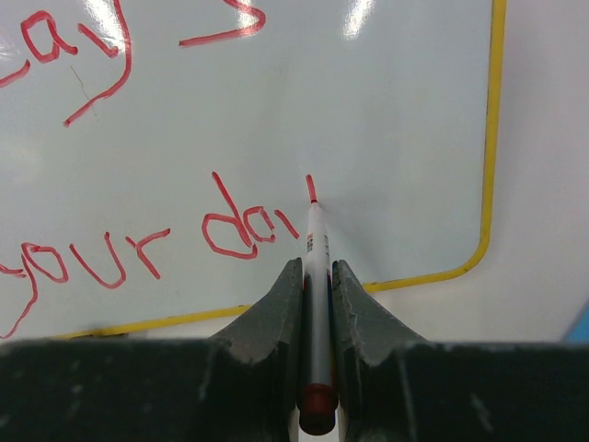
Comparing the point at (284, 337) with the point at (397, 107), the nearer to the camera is the point at (284, 337).
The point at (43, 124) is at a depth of 20.2 cm.
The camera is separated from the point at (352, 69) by 19.0 cm.
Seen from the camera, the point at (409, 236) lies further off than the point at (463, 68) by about 4.4 cm.
